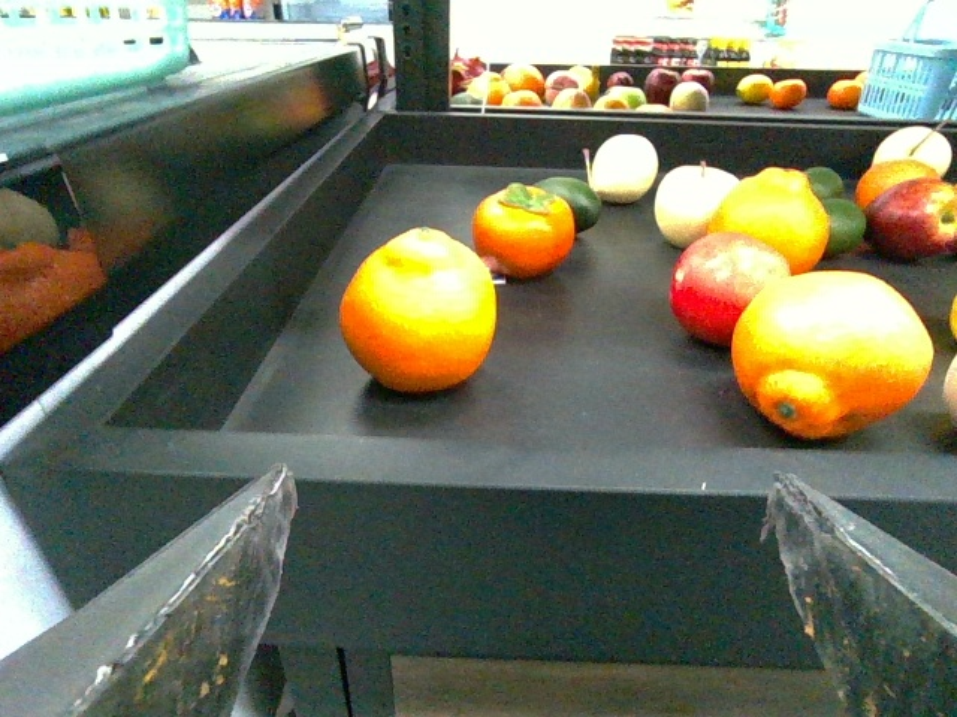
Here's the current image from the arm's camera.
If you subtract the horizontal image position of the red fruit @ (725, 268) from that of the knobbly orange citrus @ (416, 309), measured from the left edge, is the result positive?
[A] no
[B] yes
A
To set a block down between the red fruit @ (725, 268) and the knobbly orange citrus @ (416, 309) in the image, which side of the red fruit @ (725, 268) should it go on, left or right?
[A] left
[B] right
A
